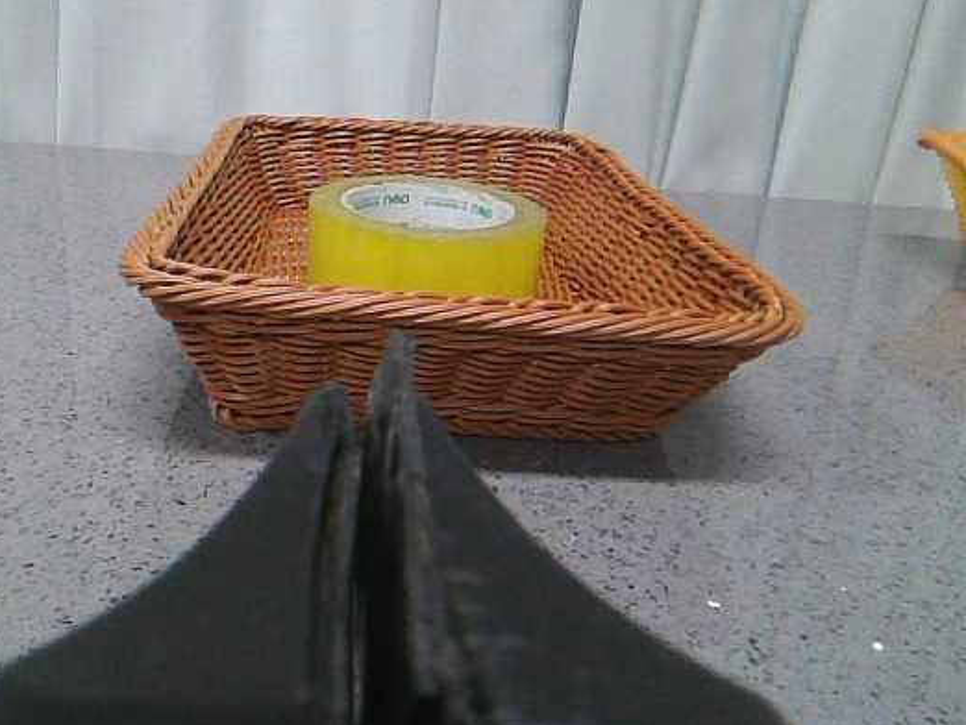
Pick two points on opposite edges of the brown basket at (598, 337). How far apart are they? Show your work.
True span ≈ 23.6 cm
Edge pixels: (121, 267), (779, 288)
Apparent span = √((779 − 121)² + (288 − 267)²) = 658 px
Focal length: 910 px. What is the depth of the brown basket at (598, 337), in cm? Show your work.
Depth = focal length × true span ÷ apparent span = 910 × 23.6 ÷ 658 = 32.6 cm
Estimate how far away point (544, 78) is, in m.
0.770
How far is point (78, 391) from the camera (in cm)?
36.3
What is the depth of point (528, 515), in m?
0.302
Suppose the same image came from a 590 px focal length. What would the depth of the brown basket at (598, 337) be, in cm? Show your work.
Depth = focal length × true span ÷ apparent span = 590 × 23.6 ÷ 658 = 21.2 cm
